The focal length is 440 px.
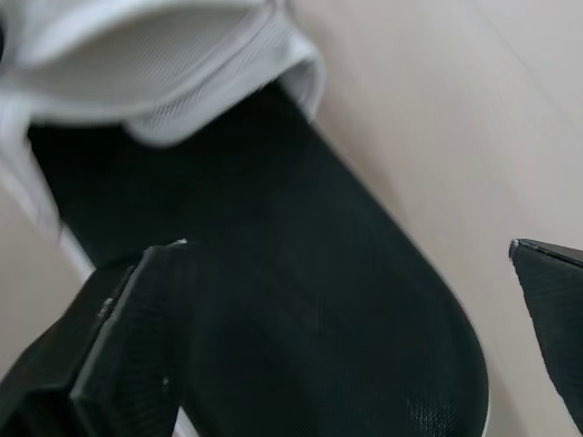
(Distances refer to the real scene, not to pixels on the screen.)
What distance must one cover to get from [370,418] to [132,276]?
7.1cm

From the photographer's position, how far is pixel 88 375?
0.057 meters

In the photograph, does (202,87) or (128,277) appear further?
(202,87)

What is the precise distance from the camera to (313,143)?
0.511 ft

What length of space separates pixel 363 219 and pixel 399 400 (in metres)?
0.057

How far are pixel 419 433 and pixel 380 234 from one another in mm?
60

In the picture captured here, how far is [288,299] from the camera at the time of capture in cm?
12.2

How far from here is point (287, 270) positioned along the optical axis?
5.00 inches

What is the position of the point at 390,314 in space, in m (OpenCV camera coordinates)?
(0.029, 0.028, 0.124)

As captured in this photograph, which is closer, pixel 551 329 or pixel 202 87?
pixel 551 329

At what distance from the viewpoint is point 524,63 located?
0.227 m

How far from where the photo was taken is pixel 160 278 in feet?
0.255

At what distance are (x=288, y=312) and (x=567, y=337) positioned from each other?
2.66 inches

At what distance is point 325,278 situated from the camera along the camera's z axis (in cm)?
12.7

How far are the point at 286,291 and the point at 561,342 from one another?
2.71 inches

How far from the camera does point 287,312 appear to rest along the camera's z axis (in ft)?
0.392

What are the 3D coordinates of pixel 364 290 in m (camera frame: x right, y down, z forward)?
(0.022, 0.021, 0.127)

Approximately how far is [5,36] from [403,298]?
0.402 ft

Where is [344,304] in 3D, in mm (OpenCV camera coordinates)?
(15, 25, 123)

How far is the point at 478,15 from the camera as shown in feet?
0.804

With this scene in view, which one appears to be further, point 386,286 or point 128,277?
point 386,286
